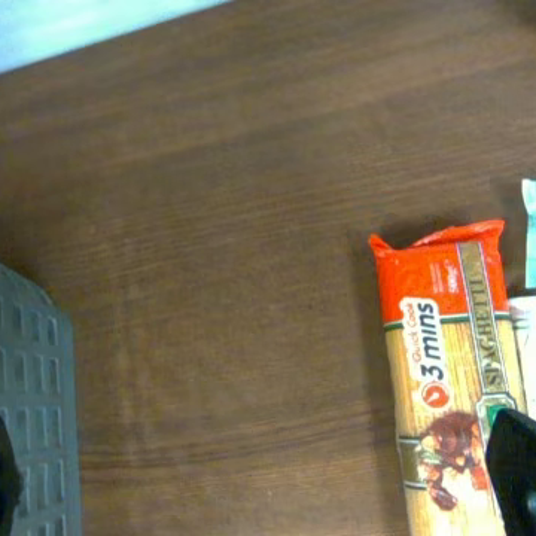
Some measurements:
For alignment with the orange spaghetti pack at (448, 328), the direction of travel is right.
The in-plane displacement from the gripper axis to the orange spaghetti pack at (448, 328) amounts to 13 cm right and 11 cm down.
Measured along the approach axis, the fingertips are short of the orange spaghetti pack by 20 cm.
